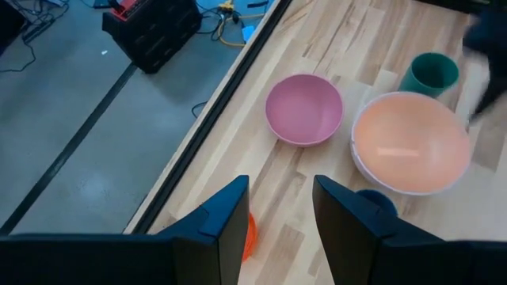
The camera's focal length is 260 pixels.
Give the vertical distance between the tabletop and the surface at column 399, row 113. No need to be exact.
0.06 metres
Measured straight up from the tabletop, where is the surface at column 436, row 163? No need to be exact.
0.05 metres
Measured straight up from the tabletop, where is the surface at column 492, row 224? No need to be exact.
0.00 metres
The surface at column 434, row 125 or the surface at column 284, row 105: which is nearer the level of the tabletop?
The surface at column 284, row 105
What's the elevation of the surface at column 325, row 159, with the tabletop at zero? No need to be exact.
0.00 metres
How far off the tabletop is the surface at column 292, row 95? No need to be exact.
0.03 metres
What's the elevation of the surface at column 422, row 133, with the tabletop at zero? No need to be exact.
0.04 metres
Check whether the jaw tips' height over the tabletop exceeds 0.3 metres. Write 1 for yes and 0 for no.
1
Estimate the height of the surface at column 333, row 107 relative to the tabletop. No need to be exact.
0.04 metres
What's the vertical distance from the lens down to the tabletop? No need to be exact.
0.51 metres
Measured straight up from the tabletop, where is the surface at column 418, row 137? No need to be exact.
0.03 metres
